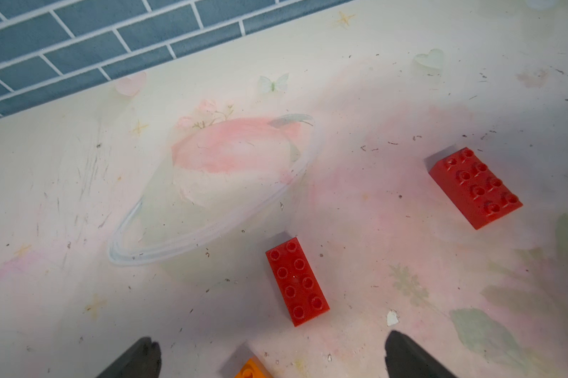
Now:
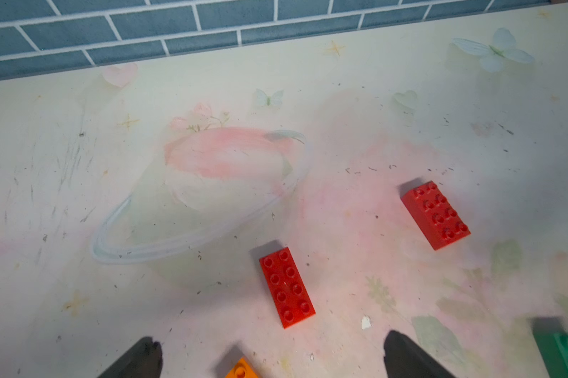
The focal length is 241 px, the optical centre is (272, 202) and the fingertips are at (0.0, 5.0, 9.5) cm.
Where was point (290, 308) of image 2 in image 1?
[300, 304]
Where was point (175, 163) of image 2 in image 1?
[182, 162]
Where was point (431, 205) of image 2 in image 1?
[467, 175]
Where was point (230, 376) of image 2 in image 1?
out of view
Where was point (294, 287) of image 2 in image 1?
[304, 281]
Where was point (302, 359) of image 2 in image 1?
[318, 360]
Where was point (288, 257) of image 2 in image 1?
[296, 248]
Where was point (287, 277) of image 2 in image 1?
[295, 269]
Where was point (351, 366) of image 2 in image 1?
[376, 369]
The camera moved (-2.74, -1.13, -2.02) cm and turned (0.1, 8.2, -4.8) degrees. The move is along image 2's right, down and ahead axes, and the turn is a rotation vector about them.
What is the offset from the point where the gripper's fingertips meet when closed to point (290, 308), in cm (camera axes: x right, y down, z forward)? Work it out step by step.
Match in image 1: (300, 304)
Lens distortion: small
Corrected for the turn = (300, 304) rotated by (-0.1, -8.2, 4.8) degrees = (257, 305)
Disparity in x = 257 - 290 = -33 px
Pixels from centre = 257 - 272 = -15 px
Depth = (focal length * move right - pixels from centre * move ahead) / disparity = (241 * (-2.74) - (-15) * (-2.02)) / (-33) = (-660.34 - 30.3) / (-33) = -690.64 / (-33) = 20.9 cm
Right of the camera ≈ 1.6 cm
Down from the camera ≈ 8.6 cm
From the fingertips = (right, down, depth) - fingertips = (1.6, 8.6, 20.9) - (0.0, 5.0, 9.5) = (1.6, 3.6, 11.4) cm
Between the fingers? no
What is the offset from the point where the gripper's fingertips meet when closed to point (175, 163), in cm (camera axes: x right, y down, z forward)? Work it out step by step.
Match in image 1: (182, 162)
Lens distortion: small
Corrected for the turn = (182, 162) rotated by (-0.1, -8.2, 4.8) degrees = (144, 150)
Disparity in x = 144 - 175 = -31 px
Pixels from centre = 144 - 272 = -128 px
Depth = (focal length * move right - pixels from centre * move ahead) / disparity = (241 * (-2.74) - (-128) * (-2.02)) / (-31) = (-660.34 - 258.56) / (-31) = -918.9 / (-31) = 29.6 cm
Right of the camera ≈ -11.9 cm
Down from the camera ≈ -4.4 cm
From the fingertips = (right, down, depth) - fingertips = (-11.9, -4.4, 29.6) - (0.0, 5.0, 9.5) = (-11.9, -9.4, 20.1) cm
Between the fingers? no
